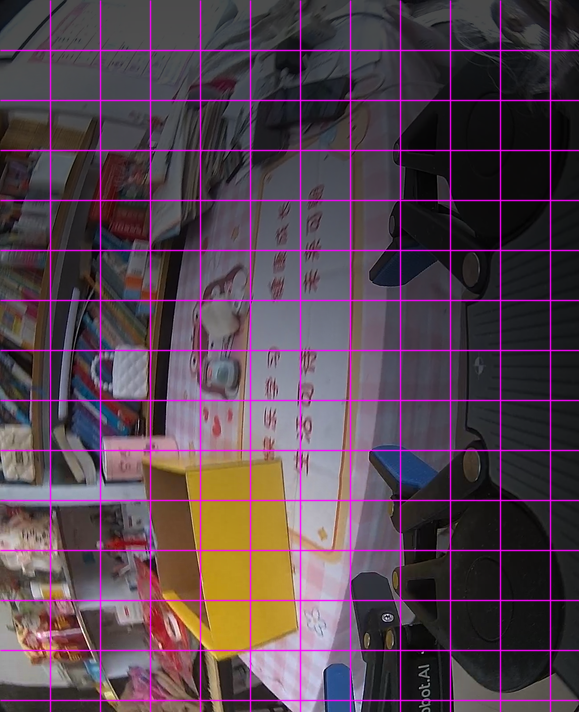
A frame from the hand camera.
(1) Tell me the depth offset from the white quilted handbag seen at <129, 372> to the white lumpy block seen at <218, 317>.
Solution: -25.3 centimetres
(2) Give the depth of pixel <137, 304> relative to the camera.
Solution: 72.7 centimetres
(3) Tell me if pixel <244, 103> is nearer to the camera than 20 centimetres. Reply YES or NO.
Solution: NO
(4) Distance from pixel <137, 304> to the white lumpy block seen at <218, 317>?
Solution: 39.1 centimetres
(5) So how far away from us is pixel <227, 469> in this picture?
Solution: 33.4 centimetres
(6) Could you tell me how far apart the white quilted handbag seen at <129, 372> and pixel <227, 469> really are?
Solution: 49.9 centimetres
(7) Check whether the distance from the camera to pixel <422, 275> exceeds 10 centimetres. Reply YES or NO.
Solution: YES
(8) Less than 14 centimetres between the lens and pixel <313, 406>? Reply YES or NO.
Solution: NO
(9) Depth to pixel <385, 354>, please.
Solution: 28.3 centimetres
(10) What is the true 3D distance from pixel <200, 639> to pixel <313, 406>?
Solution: 33.2 centimetres
